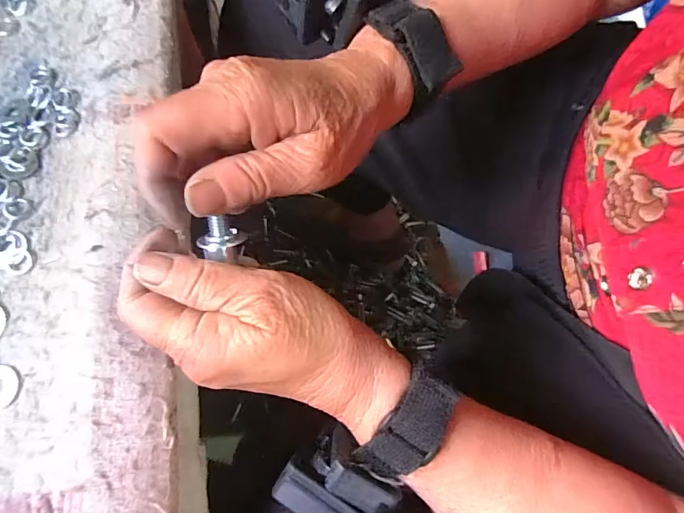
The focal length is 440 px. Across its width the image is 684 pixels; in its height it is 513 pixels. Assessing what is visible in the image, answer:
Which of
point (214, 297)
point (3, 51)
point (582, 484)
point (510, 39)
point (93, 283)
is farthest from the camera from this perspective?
point (3, 51)

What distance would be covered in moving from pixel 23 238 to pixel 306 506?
209 millimetres

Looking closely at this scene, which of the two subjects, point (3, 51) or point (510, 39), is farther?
point (3, 51)

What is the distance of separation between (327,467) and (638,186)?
21.3cm

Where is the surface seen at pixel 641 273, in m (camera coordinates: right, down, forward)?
(0.153, 0.009, 0.229)

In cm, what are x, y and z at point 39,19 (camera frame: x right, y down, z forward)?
(-19.9, -15.5, 28.7)

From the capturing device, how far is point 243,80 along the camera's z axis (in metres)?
0.163

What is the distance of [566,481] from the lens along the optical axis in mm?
199

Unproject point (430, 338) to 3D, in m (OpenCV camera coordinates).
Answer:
(0.137, 0.130, 0.688)

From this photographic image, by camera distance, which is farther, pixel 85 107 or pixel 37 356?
pixel 85 107

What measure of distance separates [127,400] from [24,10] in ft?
0.877

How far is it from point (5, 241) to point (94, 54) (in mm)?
129

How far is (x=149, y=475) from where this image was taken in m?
0.200

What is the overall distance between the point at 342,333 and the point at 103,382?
0.122 metres

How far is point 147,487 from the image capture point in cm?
19.8

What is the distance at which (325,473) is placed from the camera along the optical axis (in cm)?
19.7

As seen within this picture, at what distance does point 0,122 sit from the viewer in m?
0.262

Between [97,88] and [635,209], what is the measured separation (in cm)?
31.5

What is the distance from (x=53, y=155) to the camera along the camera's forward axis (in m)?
0.257

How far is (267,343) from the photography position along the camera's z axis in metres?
0.171

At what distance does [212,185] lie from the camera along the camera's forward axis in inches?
6.61

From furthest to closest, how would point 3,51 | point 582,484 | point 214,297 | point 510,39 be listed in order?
1. point 3,51
2. point 510,39
3. point 582,484
4. point 214,297

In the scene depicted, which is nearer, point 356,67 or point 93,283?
point 356,67
